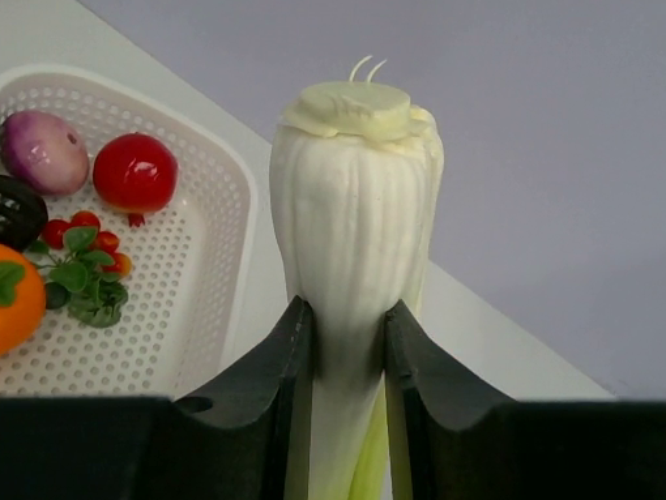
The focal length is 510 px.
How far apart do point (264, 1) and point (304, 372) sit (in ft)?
1.931

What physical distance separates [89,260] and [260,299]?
0.184m

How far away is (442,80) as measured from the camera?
0.595 m

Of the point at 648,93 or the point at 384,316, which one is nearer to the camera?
the point at 384,316

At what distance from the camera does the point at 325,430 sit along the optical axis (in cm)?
14.4

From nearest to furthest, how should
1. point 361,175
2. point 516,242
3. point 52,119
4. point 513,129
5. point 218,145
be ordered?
point 361,175 → point 52,119 → point 218,145 → point 513,129 → point 516,242

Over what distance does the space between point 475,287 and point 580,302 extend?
0.161 meters

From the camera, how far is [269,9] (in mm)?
593

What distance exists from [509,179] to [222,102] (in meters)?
0.398

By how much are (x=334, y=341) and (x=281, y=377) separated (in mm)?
44

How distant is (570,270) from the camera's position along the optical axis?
73.2 cm

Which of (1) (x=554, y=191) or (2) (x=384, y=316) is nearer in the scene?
(2) (x=384, y=316)

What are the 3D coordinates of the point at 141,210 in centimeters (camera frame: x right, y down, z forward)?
(-18.2, -3.7, 49.5)

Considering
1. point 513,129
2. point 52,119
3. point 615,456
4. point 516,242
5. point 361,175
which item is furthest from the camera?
point 516,242

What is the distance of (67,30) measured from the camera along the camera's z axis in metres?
0.615

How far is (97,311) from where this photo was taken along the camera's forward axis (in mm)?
450

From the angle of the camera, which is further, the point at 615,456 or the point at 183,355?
the point at 183,355

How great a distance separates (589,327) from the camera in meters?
0.796

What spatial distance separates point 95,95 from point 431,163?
0.452 metres

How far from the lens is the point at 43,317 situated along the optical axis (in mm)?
424

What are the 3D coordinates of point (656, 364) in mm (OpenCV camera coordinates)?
(541, 193, 817)

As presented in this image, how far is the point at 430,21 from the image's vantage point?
1.822ft

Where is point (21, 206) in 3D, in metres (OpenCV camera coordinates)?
(-0.244, -0.034, 0.410)
